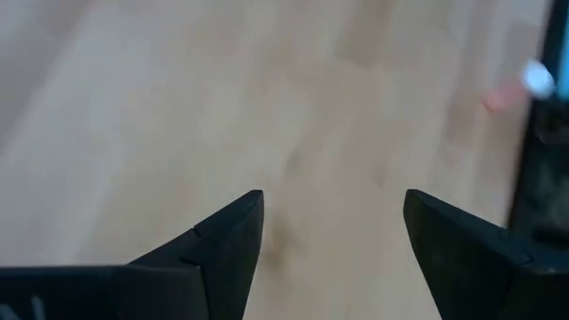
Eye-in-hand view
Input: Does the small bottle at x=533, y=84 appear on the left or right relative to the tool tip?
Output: right
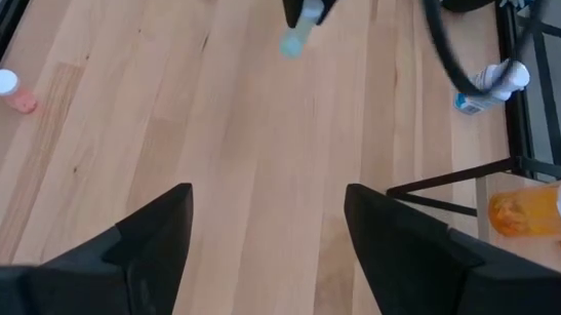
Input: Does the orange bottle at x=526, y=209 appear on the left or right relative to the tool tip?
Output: right
